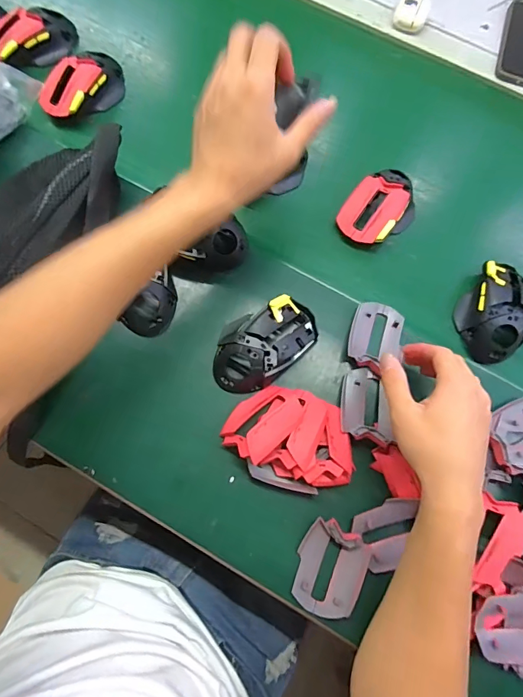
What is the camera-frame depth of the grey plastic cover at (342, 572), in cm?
37.3
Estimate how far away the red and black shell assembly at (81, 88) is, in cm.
51.0
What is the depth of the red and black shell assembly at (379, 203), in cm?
47.7
